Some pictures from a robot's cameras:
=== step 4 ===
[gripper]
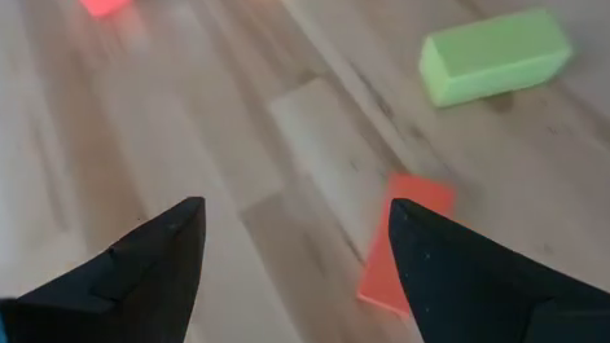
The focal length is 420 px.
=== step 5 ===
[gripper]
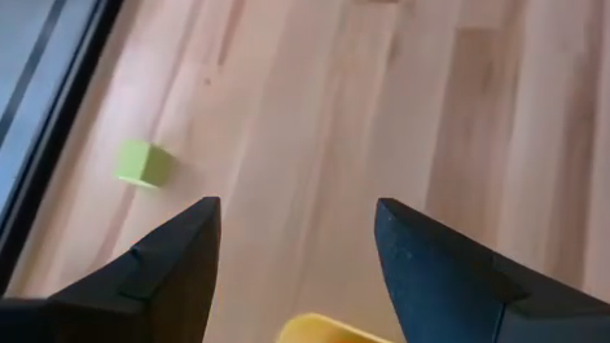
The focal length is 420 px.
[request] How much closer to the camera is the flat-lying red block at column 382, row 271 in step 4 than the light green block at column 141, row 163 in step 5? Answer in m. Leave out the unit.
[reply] 0.143
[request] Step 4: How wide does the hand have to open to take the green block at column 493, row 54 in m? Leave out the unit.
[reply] 0.038
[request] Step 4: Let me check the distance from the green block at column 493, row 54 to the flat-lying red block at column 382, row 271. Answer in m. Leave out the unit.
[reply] 0.116
